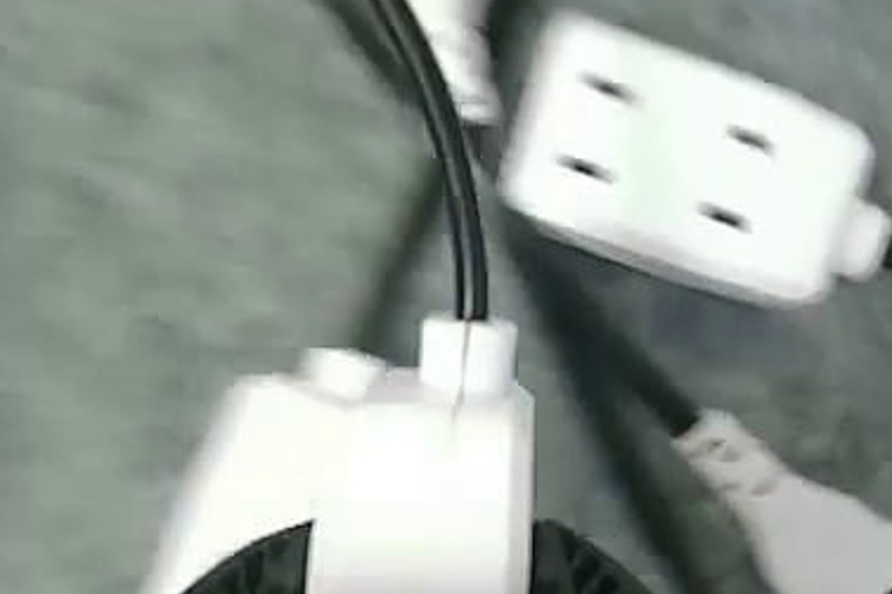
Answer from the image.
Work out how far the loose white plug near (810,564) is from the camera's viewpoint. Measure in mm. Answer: 170
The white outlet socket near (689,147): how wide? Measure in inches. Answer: 1.3
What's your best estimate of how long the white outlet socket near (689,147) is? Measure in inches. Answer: 2.4
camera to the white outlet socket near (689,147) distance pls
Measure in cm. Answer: 15.9
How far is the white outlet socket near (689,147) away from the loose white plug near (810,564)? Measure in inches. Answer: 2.7
